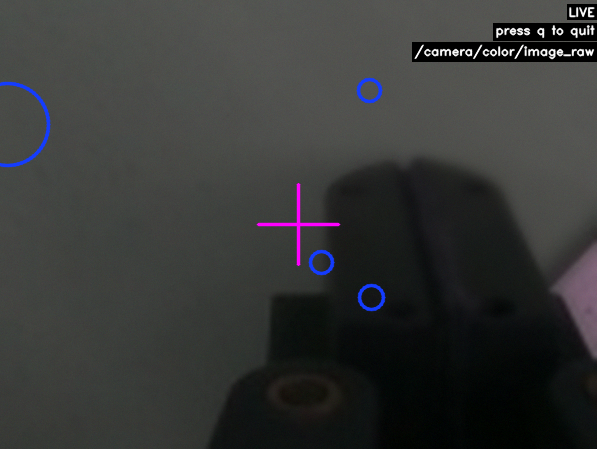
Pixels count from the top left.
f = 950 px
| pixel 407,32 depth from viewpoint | 10.9 centimeters |
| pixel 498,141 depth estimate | 10.8 centimeters |
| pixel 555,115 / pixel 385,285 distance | 4.0 centimeters |
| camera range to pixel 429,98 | 10.9 centimeters |
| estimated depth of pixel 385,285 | 7.9 centimeters |
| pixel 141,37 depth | 11.2 centimeters |
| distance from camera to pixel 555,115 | 10.7 centimeters |
